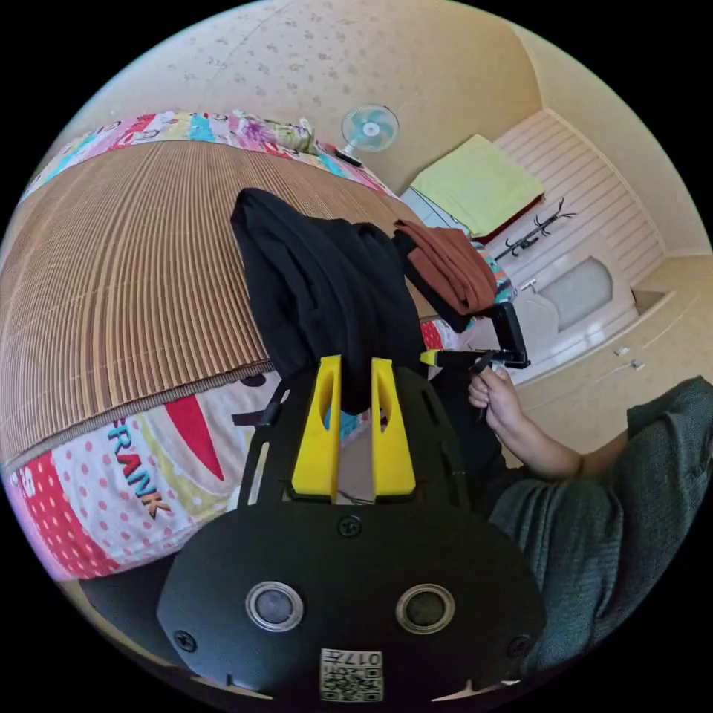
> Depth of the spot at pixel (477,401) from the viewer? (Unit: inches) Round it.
12 in
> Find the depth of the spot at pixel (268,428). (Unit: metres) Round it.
0.08 m
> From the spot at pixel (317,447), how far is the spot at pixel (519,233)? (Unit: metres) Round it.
2.04 m
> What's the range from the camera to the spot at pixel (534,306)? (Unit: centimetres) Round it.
138 cm
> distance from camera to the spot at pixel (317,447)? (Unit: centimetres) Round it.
7 cm
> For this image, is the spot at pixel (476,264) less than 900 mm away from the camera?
yes
